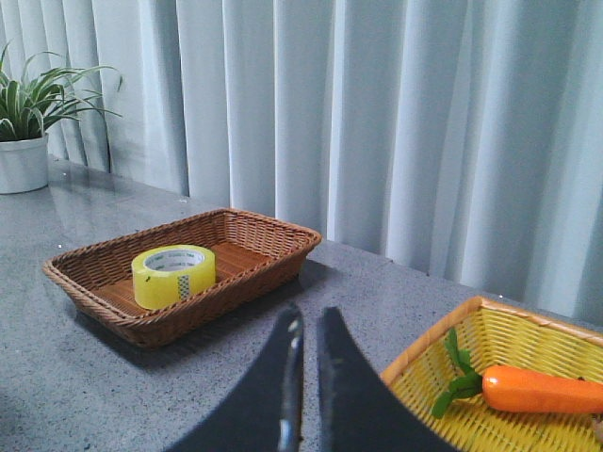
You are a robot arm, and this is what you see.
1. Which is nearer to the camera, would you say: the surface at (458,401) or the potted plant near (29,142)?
The surface at (458,401).
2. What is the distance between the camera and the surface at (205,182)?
107.0 centimeters.
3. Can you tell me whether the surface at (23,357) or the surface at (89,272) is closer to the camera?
The surface at (23,357).
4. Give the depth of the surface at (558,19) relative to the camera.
59.2 centimeters.
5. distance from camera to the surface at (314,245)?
69.2 centimeters.
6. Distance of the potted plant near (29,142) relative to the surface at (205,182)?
44.5 centimeters.
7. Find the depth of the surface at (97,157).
133.7 centimeters.
